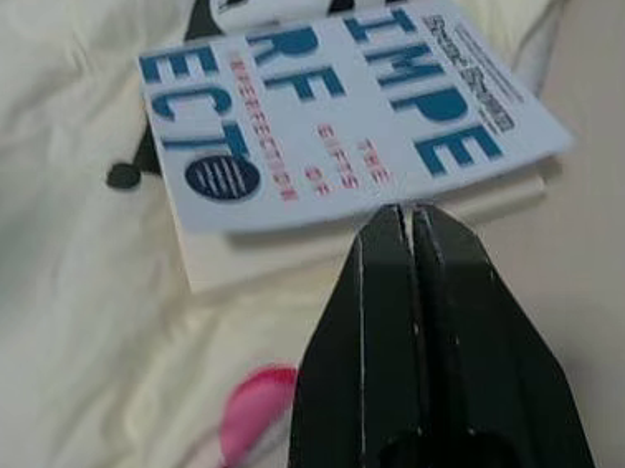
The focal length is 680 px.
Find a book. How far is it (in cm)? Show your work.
Location: (336, 114)
Endpoints: (157, 155), (516, 77)
Apparent size = sqrt((516 - 157)^2 + (155 - 77)^2) = 367 px
Real size: about 19.4 cm
Depth = focal length * real size / apparent size = 680 * 19.4 / 367 = 35.9 cm
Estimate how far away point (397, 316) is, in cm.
7.9
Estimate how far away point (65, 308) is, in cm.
30.5
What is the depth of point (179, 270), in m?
0.33
